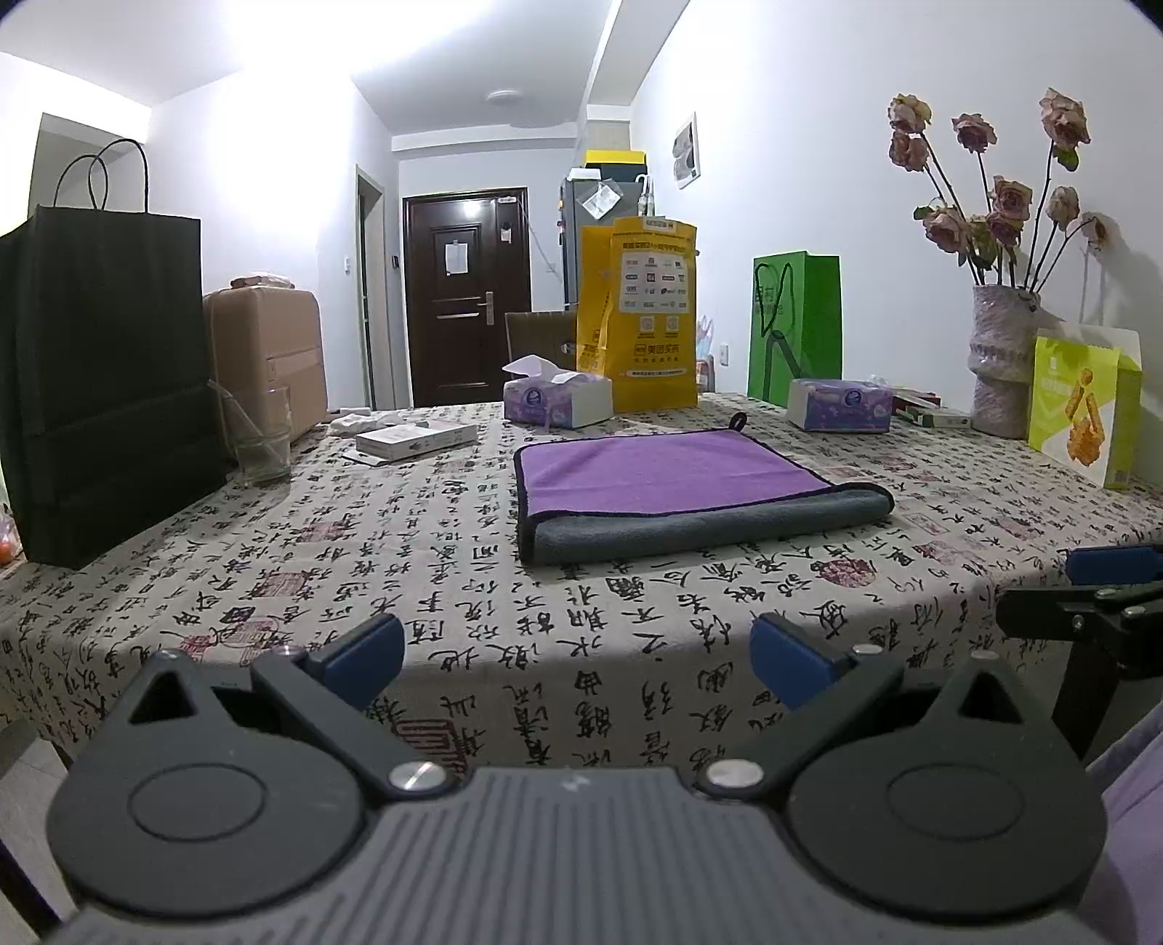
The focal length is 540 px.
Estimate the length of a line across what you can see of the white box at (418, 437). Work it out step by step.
Physical span ≈ 15.4 cm
Edge pixels: (359, 450), (475, 425)
Apparent span = √((475 − 359)² + (450 − 425)²) = 119 px
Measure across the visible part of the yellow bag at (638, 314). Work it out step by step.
Physical span ≈ 19.3 cm
Edge pixels: (578, 315), (696, 314)
Apparent span = √((696 − 578)² + (315 − 314)²) = 118 px
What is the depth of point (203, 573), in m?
0.331
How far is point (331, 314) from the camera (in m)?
2.906
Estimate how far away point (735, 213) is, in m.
1.929
